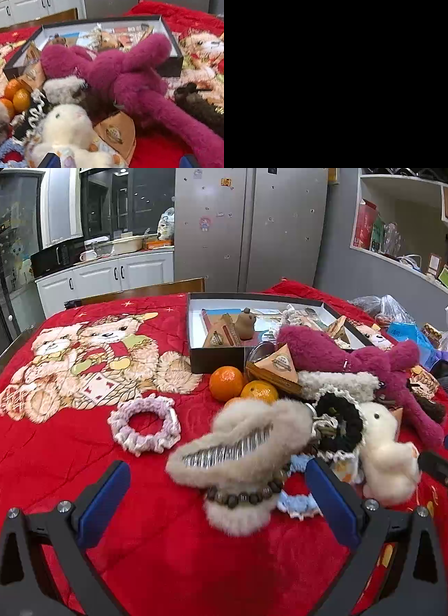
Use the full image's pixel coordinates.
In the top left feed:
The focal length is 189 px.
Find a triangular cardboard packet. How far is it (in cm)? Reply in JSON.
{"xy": [118, 133], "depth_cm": 18.2}
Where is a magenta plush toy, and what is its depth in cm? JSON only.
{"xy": [138, 81], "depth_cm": 18.3}
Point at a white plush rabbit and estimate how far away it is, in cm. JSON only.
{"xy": [73, 137], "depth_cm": 16.0}
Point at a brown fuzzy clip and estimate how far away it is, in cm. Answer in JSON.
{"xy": [214, 115], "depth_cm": 17.5}
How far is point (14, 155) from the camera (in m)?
0.201
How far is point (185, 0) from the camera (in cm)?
111.5
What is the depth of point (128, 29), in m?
0.437
